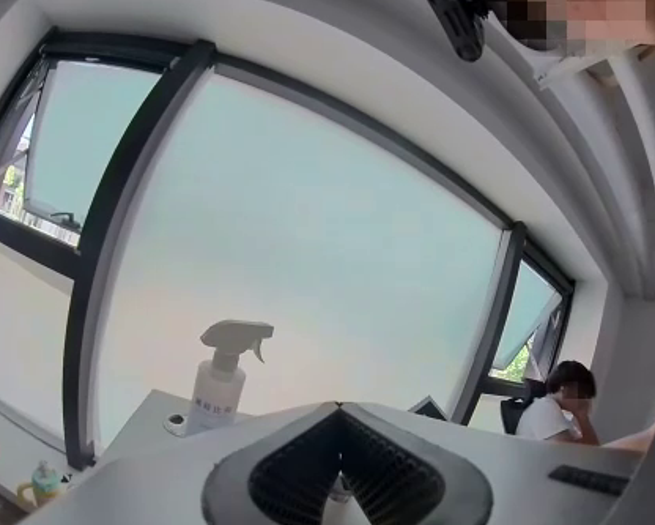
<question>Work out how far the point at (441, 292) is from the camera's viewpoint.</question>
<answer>0.988 m</answer>
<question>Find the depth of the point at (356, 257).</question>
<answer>0.887 m</answer>
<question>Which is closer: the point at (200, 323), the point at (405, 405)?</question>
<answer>the point at (200, 323)</answer>
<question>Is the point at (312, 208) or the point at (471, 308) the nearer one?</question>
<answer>the point at (312, 208)</answer>
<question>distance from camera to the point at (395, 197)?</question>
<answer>0.936 m</answer>
